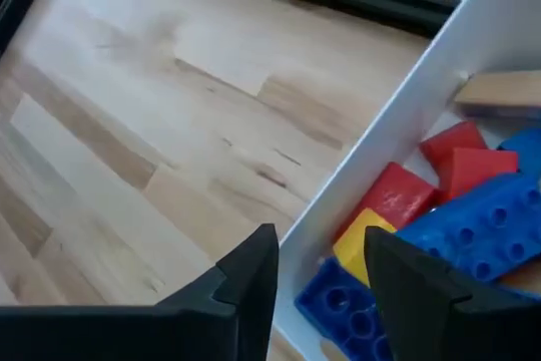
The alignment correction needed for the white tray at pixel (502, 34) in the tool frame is 100 millimetres right and 69 millimetres up.
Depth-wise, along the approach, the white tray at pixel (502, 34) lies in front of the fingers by 89 millimetres.
